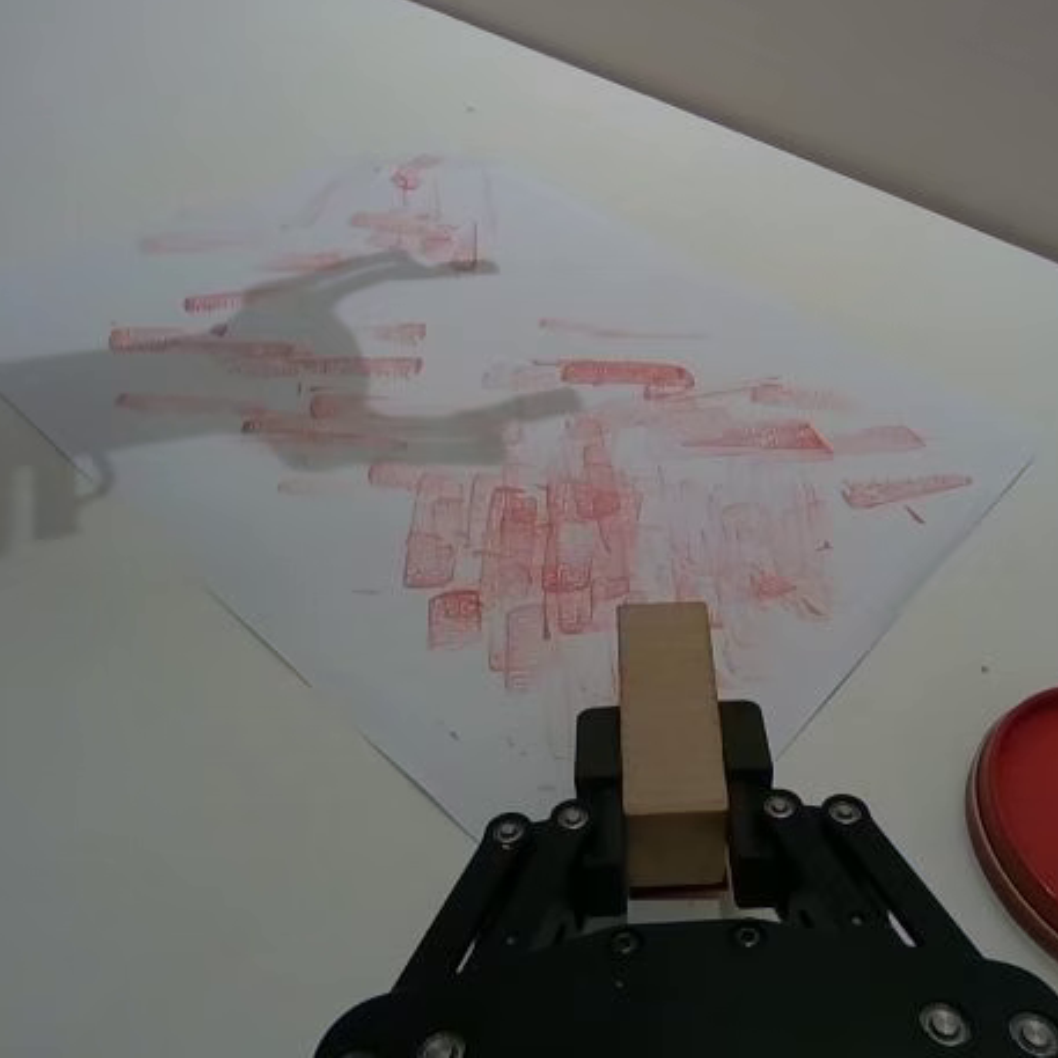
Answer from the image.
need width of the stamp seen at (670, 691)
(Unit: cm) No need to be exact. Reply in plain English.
Probably around 2 centimetres.

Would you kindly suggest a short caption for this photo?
Robot gripper with a wooden block over red-marked paper

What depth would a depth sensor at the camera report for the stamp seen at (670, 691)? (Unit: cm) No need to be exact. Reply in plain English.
Approximately 16 centimetres.

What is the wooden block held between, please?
The black gripper's jaws.

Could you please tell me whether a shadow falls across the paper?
Yes, it does.

